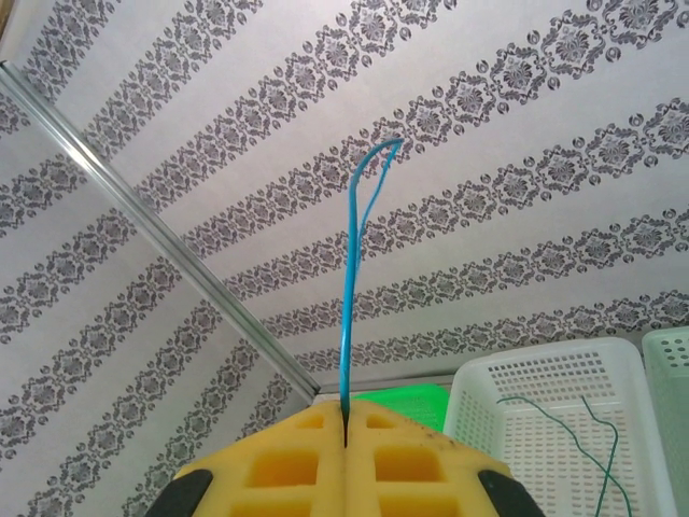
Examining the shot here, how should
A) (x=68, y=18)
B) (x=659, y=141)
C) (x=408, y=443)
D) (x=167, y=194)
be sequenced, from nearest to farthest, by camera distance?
(x=408, y=443), (x=659, y=141), (x=68, y=18), (x=167, y=194)

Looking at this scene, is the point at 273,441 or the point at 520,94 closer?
the point at 273,441

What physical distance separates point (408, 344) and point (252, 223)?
0.398 meters

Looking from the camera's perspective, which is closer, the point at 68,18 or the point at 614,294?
the point at 614,294

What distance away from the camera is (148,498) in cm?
78.7

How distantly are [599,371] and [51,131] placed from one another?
1036 mm

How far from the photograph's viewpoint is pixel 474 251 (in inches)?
26.21

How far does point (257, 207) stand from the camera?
78.3cm

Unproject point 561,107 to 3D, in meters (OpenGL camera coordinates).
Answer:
(0.252, 0.181, -0.488)

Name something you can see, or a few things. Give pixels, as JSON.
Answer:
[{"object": "raised blue cable", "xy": [350, 280]}]

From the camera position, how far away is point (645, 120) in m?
0.464

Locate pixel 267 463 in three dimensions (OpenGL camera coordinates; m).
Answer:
(-0.013, -0.034, -0.071)

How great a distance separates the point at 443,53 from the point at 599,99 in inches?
7.21

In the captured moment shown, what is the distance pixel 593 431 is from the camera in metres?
0.597

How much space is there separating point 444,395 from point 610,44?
0.530 m

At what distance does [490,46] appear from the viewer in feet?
1.561

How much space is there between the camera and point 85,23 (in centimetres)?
65.5

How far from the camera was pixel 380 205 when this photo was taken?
0.678m
